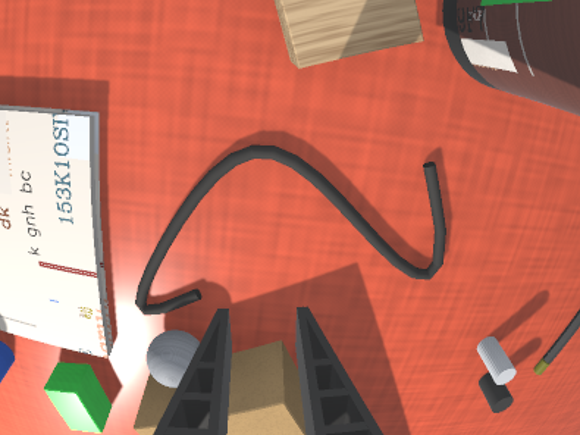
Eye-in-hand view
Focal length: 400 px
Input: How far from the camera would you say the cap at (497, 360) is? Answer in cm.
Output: roughly 22.1 centimeters
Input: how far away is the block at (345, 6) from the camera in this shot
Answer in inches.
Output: roughly 4.3 inches
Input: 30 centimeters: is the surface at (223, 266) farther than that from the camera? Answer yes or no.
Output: no
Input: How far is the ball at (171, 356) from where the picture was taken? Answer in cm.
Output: roughly 19.4 centimeters
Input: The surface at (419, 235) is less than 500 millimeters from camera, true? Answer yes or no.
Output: yes
